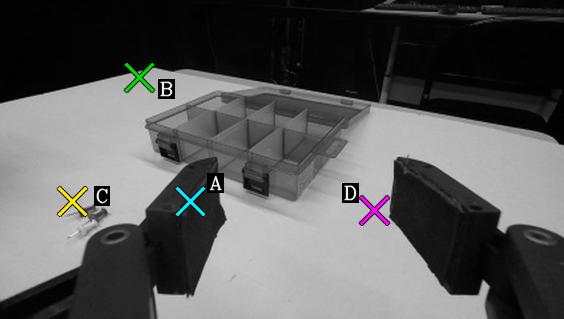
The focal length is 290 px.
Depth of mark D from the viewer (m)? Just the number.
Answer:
0.264
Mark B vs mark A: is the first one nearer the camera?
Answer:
No
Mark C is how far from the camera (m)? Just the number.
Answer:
0.265
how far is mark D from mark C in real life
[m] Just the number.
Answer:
0.278
